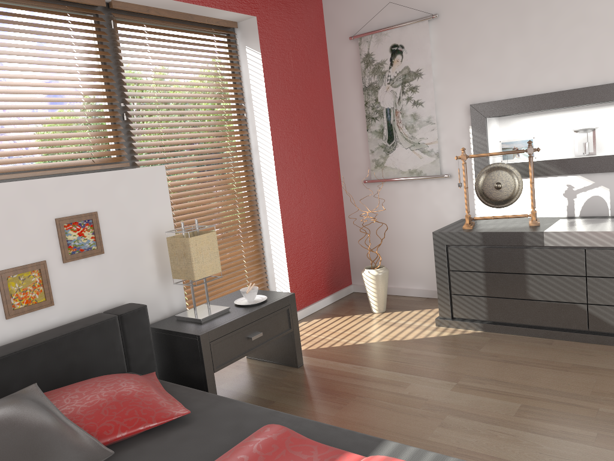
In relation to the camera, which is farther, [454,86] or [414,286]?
[414,286]

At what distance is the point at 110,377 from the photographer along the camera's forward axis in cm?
193

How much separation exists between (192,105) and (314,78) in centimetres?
111

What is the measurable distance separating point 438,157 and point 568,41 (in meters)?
1.06

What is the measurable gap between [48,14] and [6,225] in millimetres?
1163

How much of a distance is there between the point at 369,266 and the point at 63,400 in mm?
2431

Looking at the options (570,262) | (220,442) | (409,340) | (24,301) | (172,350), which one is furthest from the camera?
(409,340)

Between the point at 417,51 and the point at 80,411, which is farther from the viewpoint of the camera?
the point at 417,51

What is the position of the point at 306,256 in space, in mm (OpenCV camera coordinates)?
(-2, 193, 3933)

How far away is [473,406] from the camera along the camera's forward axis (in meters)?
2.33

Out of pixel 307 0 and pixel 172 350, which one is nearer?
pixel 172 350

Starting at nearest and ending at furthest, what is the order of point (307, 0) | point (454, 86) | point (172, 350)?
1. point (172, 350)
2. point (454, 86)
3. point (307, 0)

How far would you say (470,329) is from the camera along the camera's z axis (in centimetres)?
324

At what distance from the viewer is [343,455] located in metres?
1.49

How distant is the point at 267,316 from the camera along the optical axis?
277 cm

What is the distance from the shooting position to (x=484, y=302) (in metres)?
3.18

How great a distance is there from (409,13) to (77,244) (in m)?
2.69

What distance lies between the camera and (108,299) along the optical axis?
2.53 metres

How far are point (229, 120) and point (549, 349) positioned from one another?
7.97 ft

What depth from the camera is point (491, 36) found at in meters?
3.42

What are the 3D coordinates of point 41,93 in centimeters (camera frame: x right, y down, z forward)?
(-128, -66, 255)

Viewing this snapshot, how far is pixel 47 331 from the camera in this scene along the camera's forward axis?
220cm

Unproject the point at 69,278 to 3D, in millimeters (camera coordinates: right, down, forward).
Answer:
(-1063, 216, 2377)
